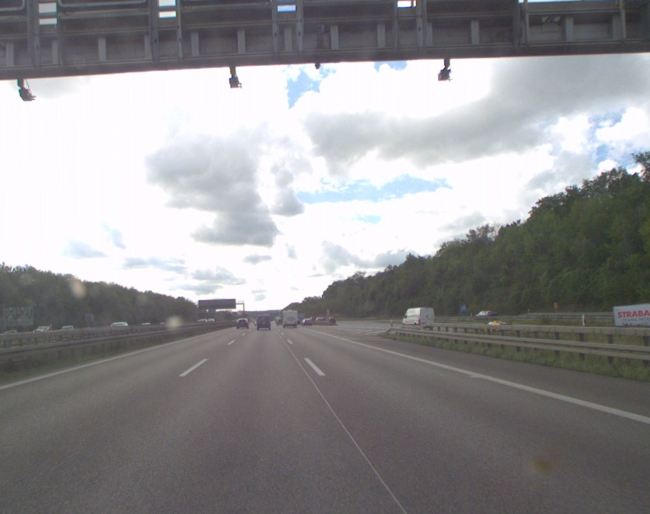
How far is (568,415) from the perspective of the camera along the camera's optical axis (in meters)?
8.31

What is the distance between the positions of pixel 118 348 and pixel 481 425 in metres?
23.1

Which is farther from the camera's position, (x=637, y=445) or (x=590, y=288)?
(x=590, y=288)

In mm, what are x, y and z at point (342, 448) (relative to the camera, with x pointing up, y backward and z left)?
(-2218, -6119, -166)

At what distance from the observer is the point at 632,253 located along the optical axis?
76651 mm

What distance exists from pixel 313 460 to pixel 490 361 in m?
14.1

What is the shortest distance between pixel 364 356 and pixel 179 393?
37.7ft

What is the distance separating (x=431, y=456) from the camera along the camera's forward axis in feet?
19.2

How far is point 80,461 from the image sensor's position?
532 cm

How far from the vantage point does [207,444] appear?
621cm

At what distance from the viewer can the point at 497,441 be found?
6.58m

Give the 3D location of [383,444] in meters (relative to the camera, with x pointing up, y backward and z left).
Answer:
(-2.23, -6.35, -0.65)

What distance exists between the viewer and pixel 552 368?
16001 mm

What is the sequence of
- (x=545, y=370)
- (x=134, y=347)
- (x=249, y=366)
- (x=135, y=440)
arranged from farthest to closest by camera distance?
(x=134, y=347), (x=249, y=366), (x=545, y=370), (x=135, y=440)

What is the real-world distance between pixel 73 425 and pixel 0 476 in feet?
7.86

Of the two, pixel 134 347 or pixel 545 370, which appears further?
pixel 134 347

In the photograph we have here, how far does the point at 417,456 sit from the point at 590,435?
257 cm

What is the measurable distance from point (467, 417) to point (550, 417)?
1.19 meters

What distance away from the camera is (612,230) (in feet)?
258

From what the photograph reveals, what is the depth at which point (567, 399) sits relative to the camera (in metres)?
9.99

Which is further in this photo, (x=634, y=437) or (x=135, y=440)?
(x=634, y=437)

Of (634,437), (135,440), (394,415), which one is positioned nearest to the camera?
(135,440)

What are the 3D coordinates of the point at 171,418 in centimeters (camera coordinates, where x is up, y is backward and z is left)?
(-246, -785, 241)
